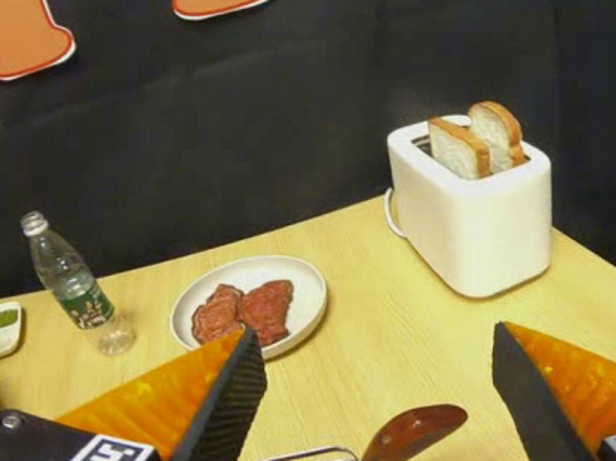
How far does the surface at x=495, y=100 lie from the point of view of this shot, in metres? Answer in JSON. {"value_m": 0.719}
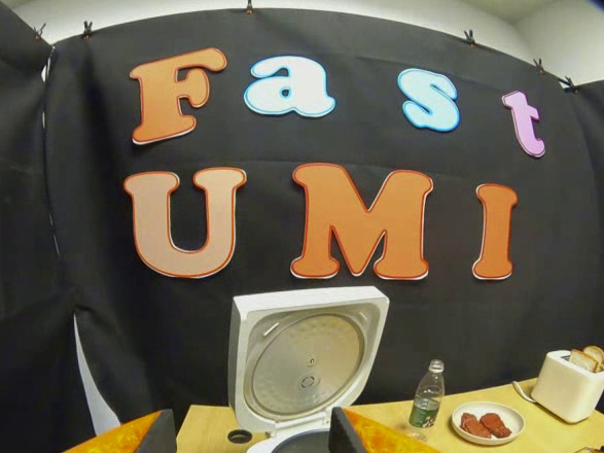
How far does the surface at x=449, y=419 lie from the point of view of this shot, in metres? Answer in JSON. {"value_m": 0.667}
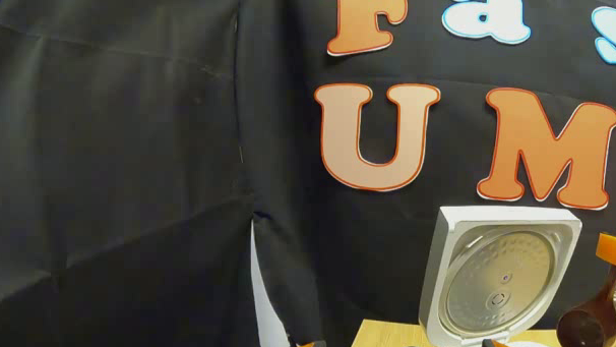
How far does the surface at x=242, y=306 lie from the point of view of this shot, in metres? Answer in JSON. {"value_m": 0.901}
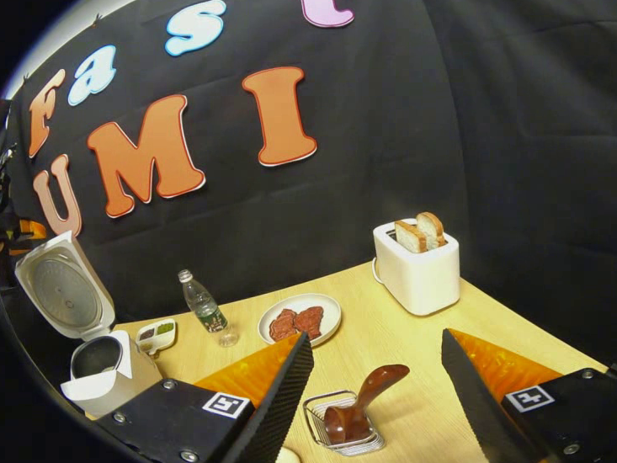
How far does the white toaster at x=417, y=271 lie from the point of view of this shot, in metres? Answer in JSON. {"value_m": 0.394}
